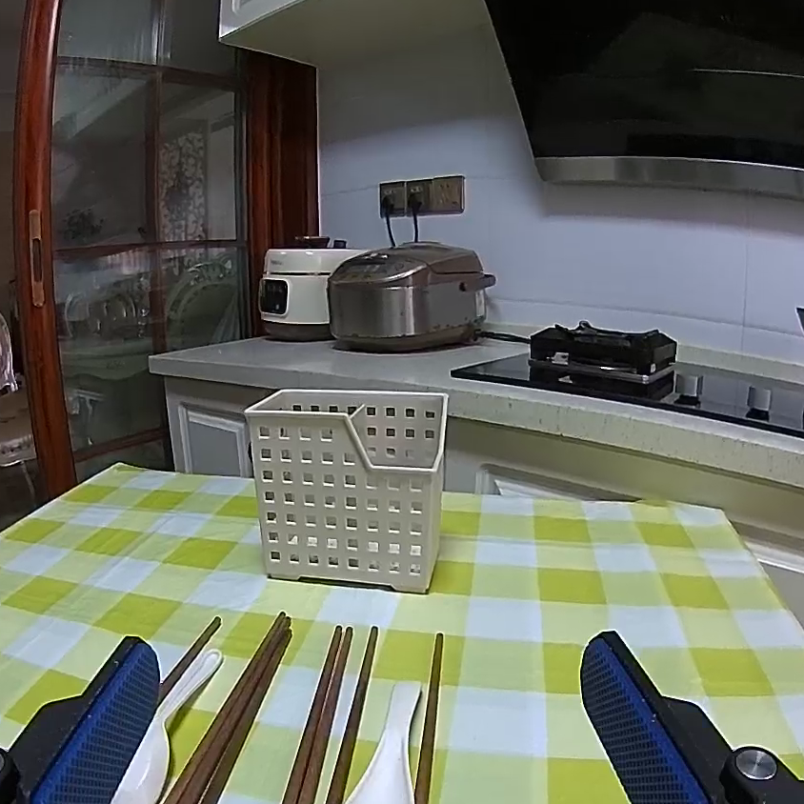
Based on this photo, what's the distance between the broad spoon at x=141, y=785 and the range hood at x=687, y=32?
120.5 cm
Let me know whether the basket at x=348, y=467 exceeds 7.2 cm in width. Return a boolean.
true
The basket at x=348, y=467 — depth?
44.5 cm
